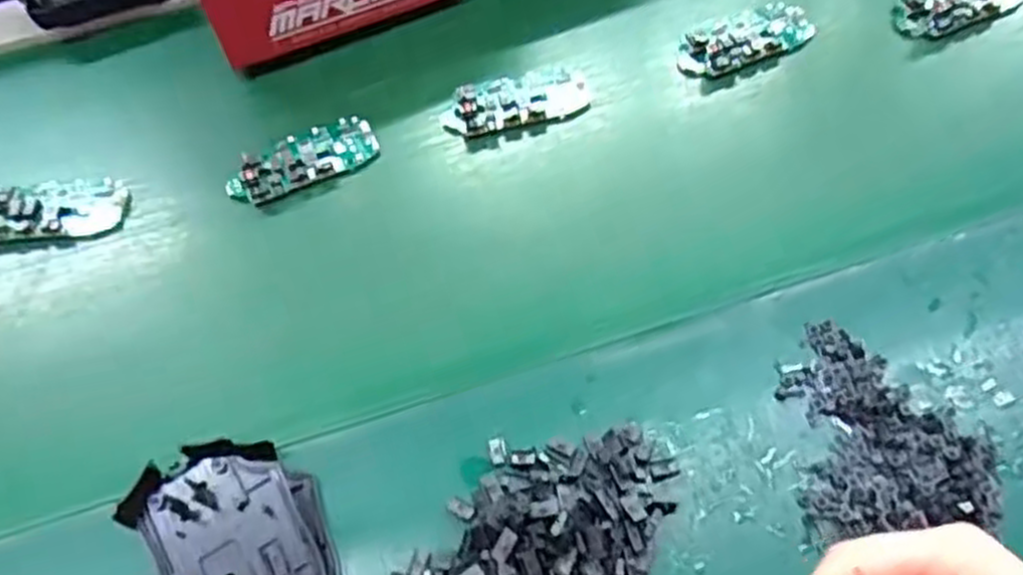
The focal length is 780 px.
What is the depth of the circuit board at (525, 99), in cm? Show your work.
Opposite edges: (440, 120), (589, 89)
Physical size ≈ 10.2 cm
Size in the image = sqrt((589 - 440)^2 + (120 - 89)^2) = 152 px
Distance = focal length * physical size / size in the image = 780 * 10.2 / 152 = 52.3 cm
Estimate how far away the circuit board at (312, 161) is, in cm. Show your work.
Opposite edges: (225, 189), (375, 133)
Physical size ≈ 10.4 cm
Size in the image = sqrt((375 - 225)^2 + (189 - 133)^2) = 160 px
Distance = focal length * physical size / size in the image = 780 * 10.4 / 160 = 50.7 cm
